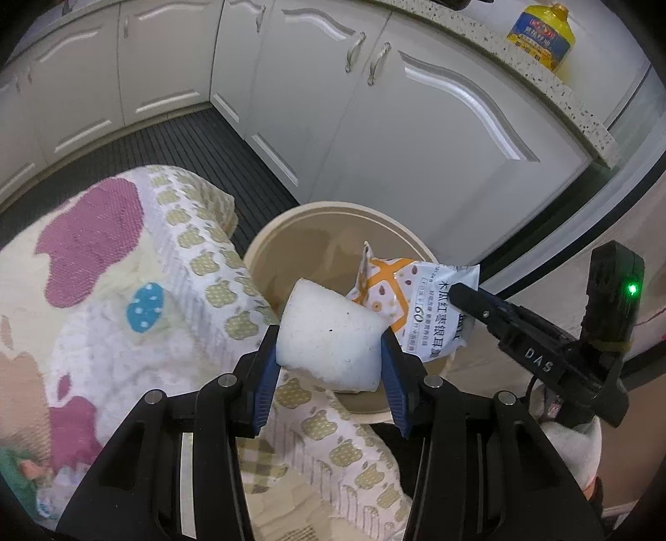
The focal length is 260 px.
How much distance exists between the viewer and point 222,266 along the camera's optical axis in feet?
0.557

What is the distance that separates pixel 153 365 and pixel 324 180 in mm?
658

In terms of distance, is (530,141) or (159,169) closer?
(159,169)

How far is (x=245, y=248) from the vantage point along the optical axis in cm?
76.5

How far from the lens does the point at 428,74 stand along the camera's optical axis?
331 millimetres

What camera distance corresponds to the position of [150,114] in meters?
0.833

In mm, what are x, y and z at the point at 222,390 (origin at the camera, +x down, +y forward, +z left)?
(37, 70, 34)

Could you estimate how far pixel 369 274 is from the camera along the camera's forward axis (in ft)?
0.656

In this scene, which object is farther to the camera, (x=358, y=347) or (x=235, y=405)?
(x=358, y=347)

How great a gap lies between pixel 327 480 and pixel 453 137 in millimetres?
497

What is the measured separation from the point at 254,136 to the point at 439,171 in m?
0.732

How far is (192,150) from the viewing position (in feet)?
2.900

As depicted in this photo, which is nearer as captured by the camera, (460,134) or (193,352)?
(193,352)

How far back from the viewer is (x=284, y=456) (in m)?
0.124

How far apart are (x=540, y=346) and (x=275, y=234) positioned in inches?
10.61

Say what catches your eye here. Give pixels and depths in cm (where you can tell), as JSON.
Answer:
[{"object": "white foam cup", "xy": [328, 337], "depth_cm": 10.7}, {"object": "yellow oil bottle", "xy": [541, 35]}, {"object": "beige bin", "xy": [266, 241], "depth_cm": 27.5}, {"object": "patterned cloth", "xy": [124, 291], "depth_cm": 13.7}, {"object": "speckled counter", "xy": [553, 89]}]

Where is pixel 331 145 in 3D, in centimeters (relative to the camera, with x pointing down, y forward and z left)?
(-32.8, 60.4, -0.5)

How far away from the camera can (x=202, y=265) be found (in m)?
0.164
